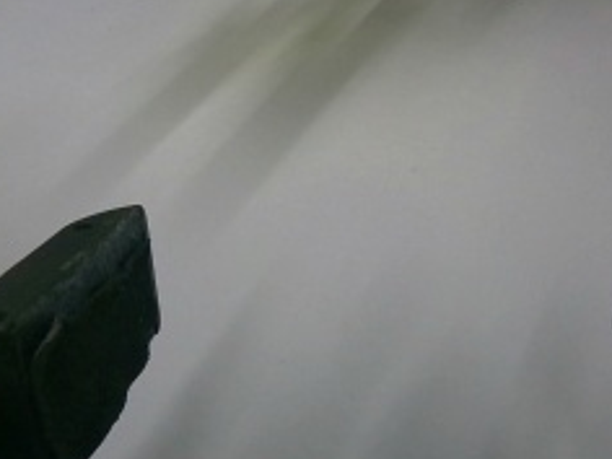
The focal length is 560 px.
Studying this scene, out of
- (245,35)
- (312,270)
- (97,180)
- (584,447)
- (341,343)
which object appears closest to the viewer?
(584,447)

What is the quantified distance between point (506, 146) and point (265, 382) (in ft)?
0.353

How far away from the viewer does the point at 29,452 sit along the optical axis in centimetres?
7.0

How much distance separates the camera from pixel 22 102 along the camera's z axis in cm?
28.9

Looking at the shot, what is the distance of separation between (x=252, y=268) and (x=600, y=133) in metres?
0.118

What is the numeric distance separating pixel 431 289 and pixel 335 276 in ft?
0.092

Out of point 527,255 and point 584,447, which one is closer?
point 584,447

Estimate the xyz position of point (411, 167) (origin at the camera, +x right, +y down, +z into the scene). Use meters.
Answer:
(0.035, -0.020, 0.185)

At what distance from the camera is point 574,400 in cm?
11.8

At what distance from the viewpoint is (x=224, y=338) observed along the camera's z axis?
156mm

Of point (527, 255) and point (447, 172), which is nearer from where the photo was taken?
point (527, 255)

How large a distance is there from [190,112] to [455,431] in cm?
17.4

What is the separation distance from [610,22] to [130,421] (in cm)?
22.1

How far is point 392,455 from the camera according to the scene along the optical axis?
0.396ft

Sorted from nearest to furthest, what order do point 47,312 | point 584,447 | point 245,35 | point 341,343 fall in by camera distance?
point 47,312
point 584,447
point 341,343
point 245,35

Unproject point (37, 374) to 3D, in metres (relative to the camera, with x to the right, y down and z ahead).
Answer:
(-0.032, 0.017, 0.068)

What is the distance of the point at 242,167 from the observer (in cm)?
20.8

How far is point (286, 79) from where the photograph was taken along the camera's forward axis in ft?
0.795

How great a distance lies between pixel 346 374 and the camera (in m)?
0.138

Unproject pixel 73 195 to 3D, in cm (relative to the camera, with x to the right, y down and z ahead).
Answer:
(-8.8, -1.3, 22.2)

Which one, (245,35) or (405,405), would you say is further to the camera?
(245,35)

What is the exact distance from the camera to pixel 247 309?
0.161m

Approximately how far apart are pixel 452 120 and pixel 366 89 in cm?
4.2
